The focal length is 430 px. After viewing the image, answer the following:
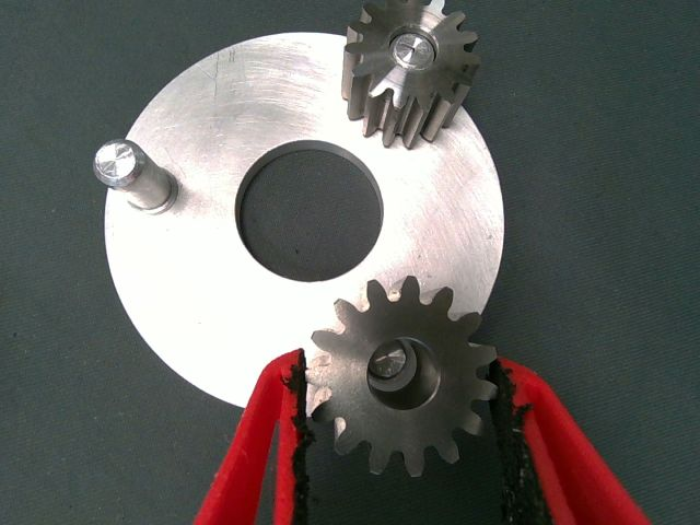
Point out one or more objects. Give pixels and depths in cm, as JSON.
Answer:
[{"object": "pin", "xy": [388, 368], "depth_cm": 9.8}]

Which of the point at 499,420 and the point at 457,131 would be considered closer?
the point at 499,420

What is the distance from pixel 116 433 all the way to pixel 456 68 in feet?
0.510

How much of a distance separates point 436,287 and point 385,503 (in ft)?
0.242

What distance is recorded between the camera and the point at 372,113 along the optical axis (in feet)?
0.441

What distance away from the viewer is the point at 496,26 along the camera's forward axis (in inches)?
6.69

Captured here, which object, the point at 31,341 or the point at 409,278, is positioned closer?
the point at 409,278

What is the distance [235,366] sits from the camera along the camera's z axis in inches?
5.29

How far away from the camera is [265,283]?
0.139 meters

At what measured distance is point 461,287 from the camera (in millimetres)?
145

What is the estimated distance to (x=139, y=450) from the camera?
13.5cm

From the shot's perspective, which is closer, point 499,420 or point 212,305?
point 499,420

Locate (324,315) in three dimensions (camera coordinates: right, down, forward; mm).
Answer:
(-11, 16, 139)

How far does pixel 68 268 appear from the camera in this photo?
0.463 ft

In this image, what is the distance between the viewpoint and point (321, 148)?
15.2 cm

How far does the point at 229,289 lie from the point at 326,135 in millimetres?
63

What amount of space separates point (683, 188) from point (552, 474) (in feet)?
0.488

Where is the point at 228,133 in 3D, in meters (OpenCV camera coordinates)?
(-0.045, -0.046, 0.146)
